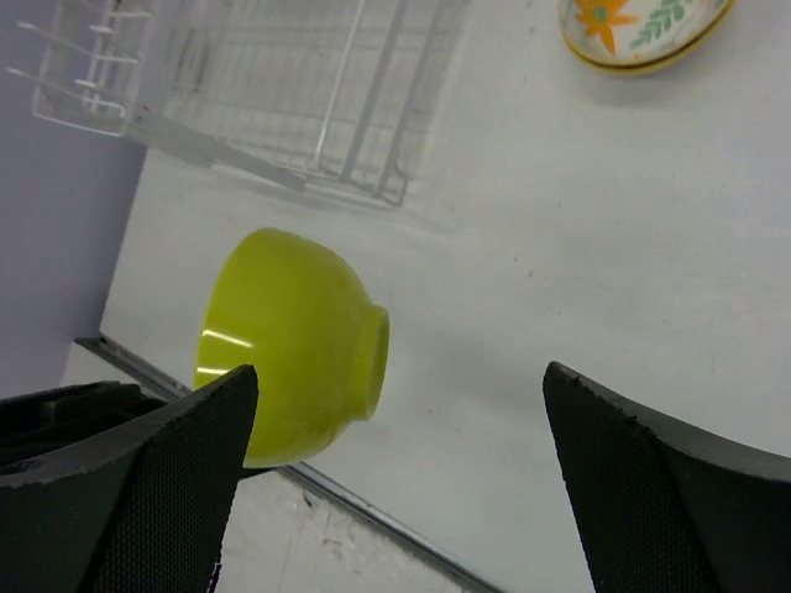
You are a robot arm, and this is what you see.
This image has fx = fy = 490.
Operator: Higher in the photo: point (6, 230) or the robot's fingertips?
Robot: Point (6, 230)
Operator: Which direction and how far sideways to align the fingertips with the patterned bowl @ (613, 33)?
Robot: Right by 17.1 cm
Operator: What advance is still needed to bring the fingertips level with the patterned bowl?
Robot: 33.9 cm
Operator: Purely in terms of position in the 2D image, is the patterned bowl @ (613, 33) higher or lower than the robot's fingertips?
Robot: Higher
